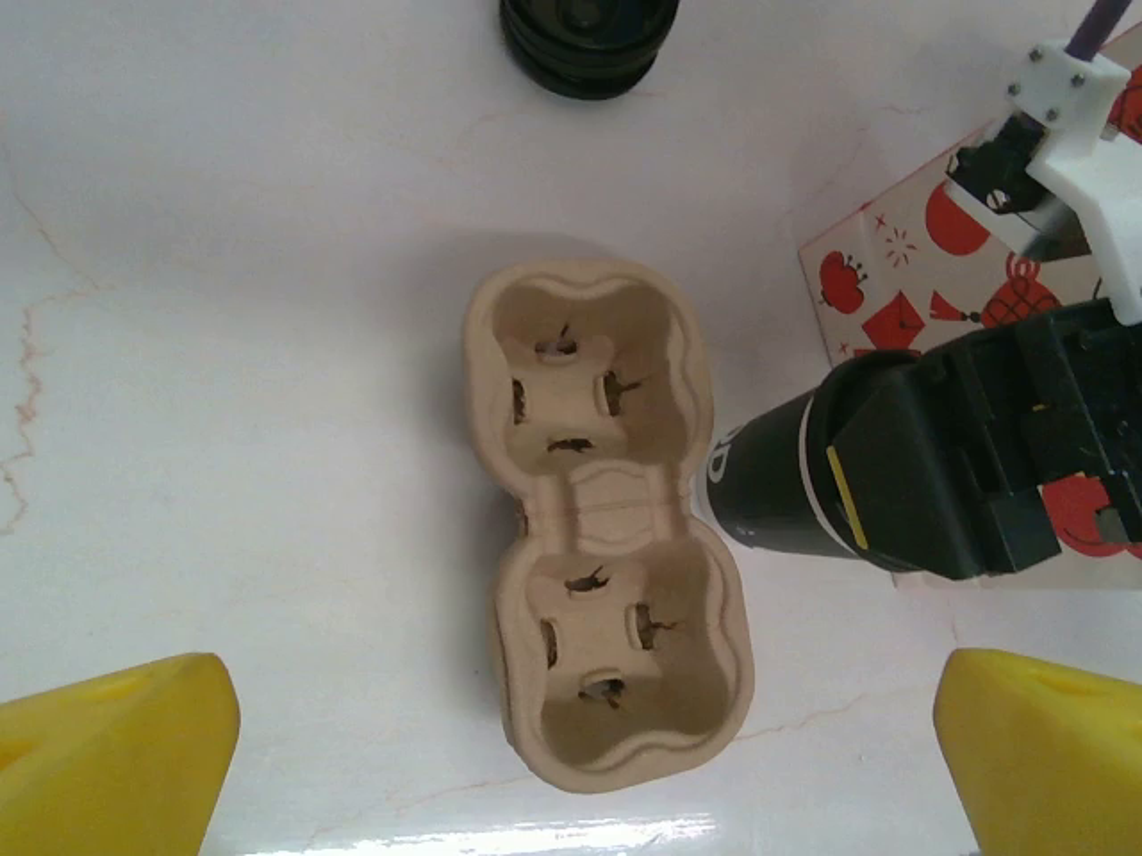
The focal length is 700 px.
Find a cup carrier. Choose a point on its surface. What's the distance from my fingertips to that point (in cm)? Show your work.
Where the fingertips would meet: at (583, 687), depth: about 9.4 cm
Cup carrier: at (598, 518), depth: about 27.8 cm
Forward = object depth - fingertip depth = 27.8 - 9.4 = 18.4 cm
Right of the fingertips: about 0.9 cm
Down from the fingertips: about 0.1 cm
Straight-line distance = sqrt(forward^2 + right^2 + down^2) = sqrt(18.4^2 + 0.9^2 + 0.1^2) = 18.4 cm
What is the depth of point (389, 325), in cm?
31.9
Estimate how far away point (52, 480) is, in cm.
25.9
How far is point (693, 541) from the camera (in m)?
0.294
